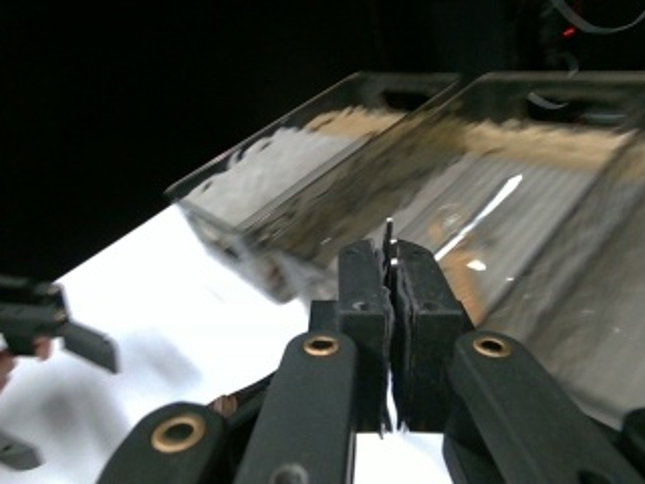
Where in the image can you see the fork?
[390,236]

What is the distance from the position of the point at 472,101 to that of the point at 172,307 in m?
0.334

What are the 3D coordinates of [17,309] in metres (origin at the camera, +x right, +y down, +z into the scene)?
(-0.191, 0.042, 0.278)

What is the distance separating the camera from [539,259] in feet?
0.663

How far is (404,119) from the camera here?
1.218ft

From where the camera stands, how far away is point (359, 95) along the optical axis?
52.7 centimetres

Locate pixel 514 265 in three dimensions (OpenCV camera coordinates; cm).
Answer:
(13.4, 1.6, 30.0)

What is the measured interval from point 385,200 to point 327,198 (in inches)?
2.21

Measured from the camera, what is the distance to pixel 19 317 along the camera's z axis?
0.273 m

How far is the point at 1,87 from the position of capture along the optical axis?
2.681ft

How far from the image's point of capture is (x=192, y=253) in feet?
1.532

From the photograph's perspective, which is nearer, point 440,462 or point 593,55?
point 440,462

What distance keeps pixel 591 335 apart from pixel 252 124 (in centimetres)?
104.7

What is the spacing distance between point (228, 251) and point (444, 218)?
7.32 inches

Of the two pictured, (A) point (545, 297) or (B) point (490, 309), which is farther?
(A) point (545, 297)

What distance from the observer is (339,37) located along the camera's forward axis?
1.277m

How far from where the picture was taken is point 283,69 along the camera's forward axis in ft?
3.872

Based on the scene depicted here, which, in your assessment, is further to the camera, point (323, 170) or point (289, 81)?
point (289, 81)
